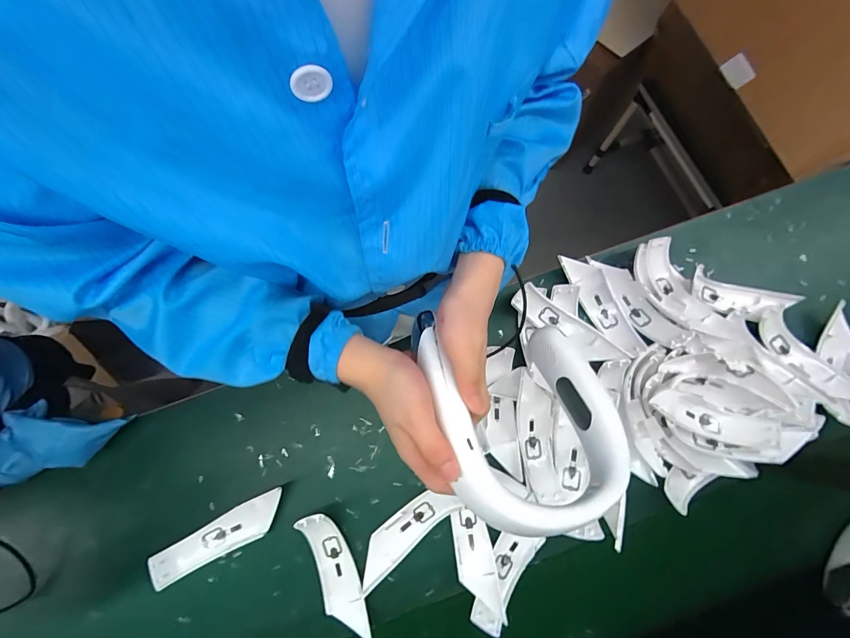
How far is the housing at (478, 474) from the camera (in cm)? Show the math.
Opposite edges: (440, 428), (623, 428)
Actual size ≈ 17.2 cm
Apparent size = 623 − 440 = 183 px
Focal length ≈ 370 px
Depth = focal length × actual size ÷ apparent size = 370 × 17.2 ÷ 183 = 34.8 cm
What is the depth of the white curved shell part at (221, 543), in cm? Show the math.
Opposite edges: (148, 573), (279, 504)
Actual size ≈ 20.6 cm
Apparent size = √((279 − 148)² + (573 − 504)²) = 148 px
Depth = focal length × actual size ÷ apparent size = 370 × 20.6 ÷ 148 = 51.5 cm
